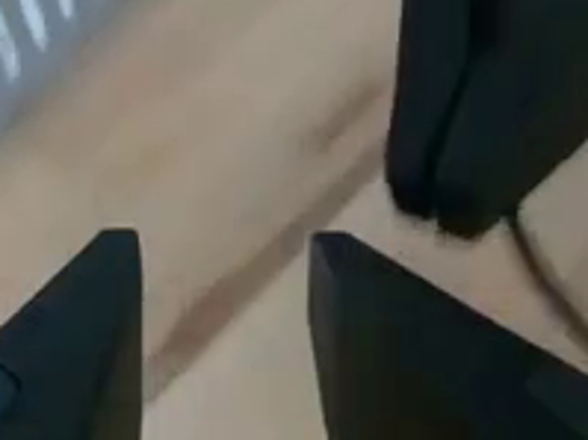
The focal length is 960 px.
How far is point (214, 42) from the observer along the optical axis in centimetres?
28.2

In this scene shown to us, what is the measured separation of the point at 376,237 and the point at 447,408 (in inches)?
5.96

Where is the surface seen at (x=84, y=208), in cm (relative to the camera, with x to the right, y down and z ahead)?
(-5.4, -0.3, 24.4)

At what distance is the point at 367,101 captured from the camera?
0.26 metres

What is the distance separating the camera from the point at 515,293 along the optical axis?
209 mm

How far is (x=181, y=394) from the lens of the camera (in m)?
0.20

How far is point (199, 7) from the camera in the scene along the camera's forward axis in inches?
11.66

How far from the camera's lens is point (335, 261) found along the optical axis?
9.9cm

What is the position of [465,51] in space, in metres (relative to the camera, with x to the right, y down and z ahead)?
(0.017, -0.018, 0.101)

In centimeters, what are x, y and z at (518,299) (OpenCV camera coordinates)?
(4.5, 1.6, 20.8)

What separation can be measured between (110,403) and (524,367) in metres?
0.03

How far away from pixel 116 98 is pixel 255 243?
72 millimetres

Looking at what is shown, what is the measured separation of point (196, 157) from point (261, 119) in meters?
0.02

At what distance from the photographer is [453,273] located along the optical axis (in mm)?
215

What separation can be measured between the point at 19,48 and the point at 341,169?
3.90 inches

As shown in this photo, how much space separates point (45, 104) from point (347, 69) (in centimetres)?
8.8

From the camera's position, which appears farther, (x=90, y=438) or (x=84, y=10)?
(x=84, y=10)

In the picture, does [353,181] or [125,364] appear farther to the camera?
[353,181]

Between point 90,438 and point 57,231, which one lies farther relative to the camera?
point 57,231

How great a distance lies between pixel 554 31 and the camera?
10.1 centimetres

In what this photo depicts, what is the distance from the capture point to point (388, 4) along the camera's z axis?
0.928ft
